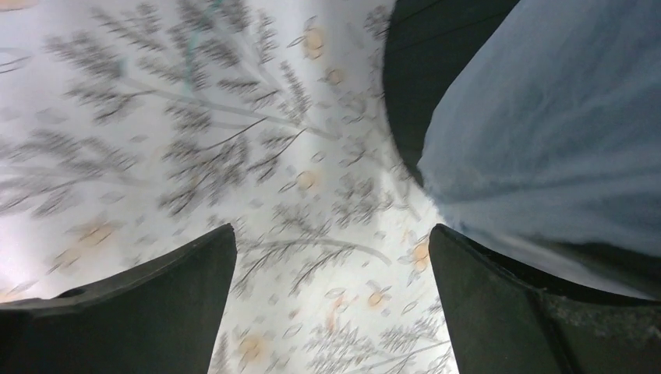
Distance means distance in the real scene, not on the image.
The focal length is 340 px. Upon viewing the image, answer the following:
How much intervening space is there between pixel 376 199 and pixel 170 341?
0.130 m

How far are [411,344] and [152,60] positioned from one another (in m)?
0.224

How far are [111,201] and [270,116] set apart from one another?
77 mm

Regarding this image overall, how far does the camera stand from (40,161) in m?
0.129

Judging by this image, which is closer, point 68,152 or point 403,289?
point 68,152

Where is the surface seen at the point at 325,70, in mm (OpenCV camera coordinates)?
(-4, -60, 168)

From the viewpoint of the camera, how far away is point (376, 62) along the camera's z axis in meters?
0.178

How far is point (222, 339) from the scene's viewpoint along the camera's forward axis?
0.568 ft

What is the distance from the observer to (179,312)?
96 mm

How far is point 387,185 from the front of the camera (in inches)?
7.73

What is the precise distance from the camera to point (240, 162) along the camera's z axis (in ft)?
0.524

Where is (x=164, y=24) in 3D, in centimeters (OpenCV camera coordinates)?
(-6.9, -6.8, 13.6)

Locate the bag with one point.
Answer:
(553, 132)

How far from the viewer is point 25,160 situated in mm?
127

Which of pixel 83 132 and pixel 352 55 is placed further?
pixel 352 55

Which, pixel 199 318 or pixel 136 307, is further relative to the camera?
pixel 199 318

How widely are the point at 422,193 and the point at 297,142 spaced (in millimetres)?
87

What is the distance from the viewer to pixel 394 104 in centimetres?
18.5
